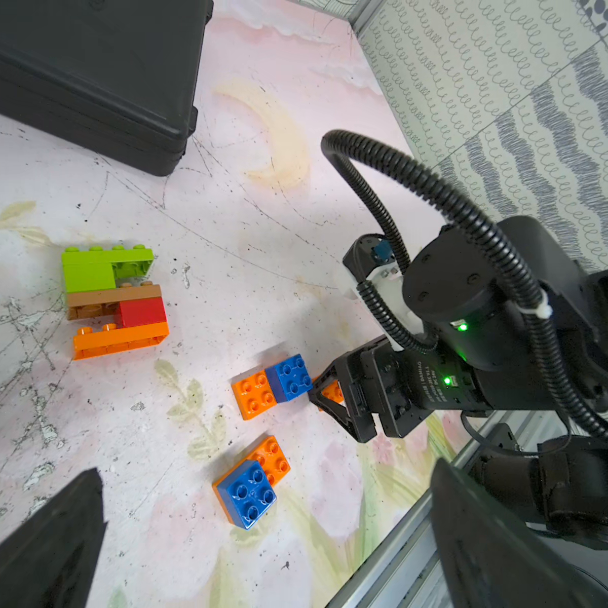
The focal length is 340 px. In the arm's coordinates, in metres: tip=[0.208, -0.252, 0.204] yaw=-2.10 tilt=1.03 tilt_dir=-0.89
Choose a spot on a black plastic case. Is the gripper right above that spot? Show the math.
Black plastic case: at (88, 68)
Going straight down, the gripper lands at: (134, 481)
Error right in the image ≈ -0.092 m
Error up in the image ≈ 0.264 m
Image right, in the arm's axes = (cos(yaw), sin(yaw)) = (cos(-2.10), sin(-2.10)) = (-0.505, -0.863)
Image up, in the arm's axes = (-sin(yaw), cos(yaw)) = (0.863, -0.505)
Move = error right × image right + error up × image up = -0.092 × (-0.505, -0.863) + 0.264 × (0.863, -0.505) = (0.274, -0.054) m
Target = tip + move = (0.208, -0.252) + (0.274, -0.054) = (0.482, -0.306) m
Length of the move = √(0.274² + (-0.054)²) = 0.279 m
Lined up (within 0.02 m)? 0.279 ≥ 0.02, so no
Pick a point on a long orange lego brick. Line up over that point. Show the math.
Long orange lego brick: at (267, 454)
Going straight down, the gripper lands at: (134, 481)
Error right in the image ≈ 0.104 m
Error up in the image ≈ 0.018 m
Image right, in the arm's axes = (cos(yaw), sin(yaw)) = (cos(-2.10), sin(-2.10)) = (-0.505, -0.863)
Image up, in the arm's axes = (-sin(yaw), cos(yaw)) = (0.863, -0.505)
Move = error right × image right + error up × image up = 0.104 × (-0.505, -0.863) + 0.018 × (0.863, -0.505) = (-0.037, -0.099) m
Target = tip + move = (0.208, -0.252) + (-0.037, -0.099) = (0.171, -0.351) m
Length of the move = √((-0.037)² + (-0.099)²) = 0.106 m
Lined up before moving (within 0.02 m)? 0.106 ≥ 0.02, so no
